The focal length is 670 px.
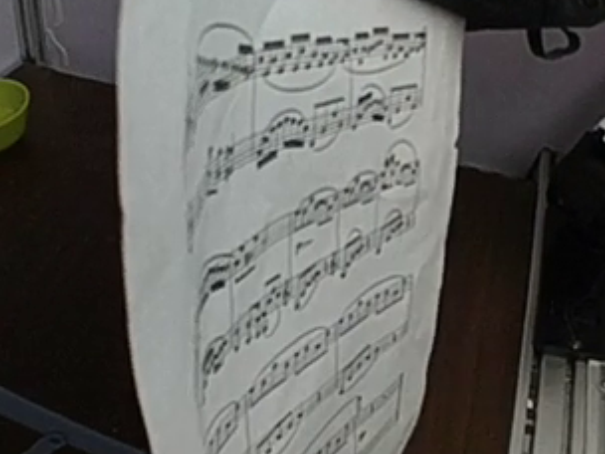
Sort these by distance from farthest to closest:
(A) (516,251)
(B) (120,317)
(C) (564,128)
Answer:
(C) (564,128) > (A) (516,251) > (B) (120,317)

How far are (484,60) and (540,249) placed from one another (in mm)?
234

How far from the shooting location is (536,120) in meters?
0.751

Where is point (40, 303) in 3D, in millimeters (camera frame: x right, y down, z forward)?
(-230, 70, 561)

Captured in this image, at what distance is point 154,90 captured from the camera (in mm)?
105

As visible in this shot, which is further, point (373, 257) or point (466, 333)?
point (466, 333)

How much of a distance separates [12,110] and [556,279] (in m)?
0.623

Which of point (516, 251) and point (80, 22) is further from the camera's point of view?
point (80, 22)

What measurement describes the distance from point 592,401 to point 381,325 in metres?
0.353

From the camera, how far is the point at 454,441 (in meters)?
0.476

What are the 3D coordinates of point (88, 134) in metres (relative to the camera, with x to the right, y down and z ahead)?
(-0.251, -0.102, 0.754)

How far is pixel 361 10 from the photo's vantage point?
0.181 meters

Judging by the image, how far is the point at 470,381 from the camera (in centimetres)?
51.9

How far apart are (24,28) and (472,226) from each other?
68.2 cm

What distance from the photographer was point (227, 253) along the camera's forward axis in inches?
5.79

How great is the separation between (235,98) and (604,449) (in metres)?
0.450

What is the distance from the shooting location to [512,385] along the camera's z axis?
0.515 m

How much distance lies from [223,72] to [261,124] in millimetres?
20

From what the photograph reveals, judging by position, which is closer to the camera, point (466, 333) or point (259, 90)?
point (259, 90)

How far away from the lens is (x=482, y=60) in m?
0.726

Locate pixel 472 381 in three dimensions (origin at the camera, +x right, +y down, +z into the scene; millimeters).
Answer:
(134, 126, 519)

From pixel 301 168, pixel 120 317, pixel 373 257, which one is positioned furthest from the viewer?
pixel 120 317

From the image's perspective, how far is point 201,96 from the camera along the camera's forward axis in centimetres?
12.6
